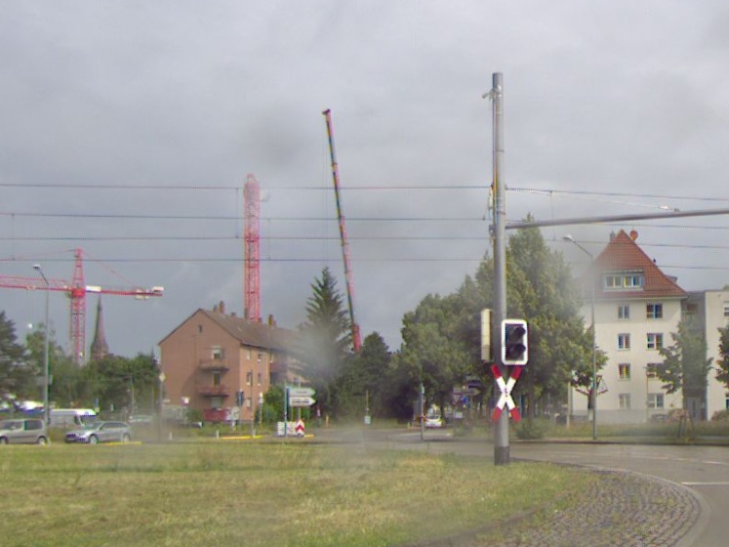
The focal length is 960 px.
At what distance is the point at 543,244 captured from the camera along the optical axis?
53.6m

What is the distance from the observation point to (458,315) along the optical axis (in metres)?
53.8

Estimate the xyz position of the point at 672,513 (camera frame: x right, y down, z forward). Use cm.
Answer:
(369, 275, 1097)

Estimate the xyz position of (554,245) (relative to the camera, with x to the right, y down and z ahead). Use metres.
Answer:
(10.72, -1.55, 53.37)

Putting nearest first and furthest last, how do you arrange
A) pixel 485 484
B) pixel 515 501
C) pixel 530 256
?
pixel 515 501, pixel 485 484, pixel 530 256

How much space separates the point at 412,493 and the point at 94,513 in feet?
12.8

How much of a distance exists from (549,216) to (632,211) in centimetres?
208

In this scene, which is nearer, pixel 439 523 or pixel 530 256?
pixel 439 523

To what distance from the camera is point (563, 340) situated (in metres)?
50.7

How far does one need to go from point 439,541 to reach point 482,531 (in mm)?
631

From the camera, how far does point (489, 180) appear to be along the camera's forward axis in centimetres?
2199

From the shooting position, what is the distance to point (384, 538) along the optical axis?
8.38 m

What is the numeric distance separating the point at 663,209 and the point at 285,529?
51.3 ft

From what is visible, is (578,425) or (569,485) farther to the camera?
(578,425)

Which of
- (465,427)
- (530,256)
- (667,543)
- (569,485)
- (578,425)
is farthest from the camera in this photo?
(465,427)

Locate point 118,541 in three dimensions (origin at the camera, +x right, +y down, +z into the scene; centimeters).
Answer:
(-219, 232, 883)

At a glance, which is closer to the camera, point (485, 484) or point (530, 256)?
point (485, 484)

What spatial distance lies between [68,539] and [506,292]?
44153 mm

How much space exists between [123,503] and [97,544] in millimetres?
2596

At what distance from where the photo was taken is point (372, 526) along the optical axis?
29.3ft

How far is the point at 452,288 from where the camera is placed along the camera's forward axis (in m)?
67.5

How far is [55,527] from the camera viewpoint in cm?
941

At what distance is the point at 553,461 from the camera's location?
18098 mm
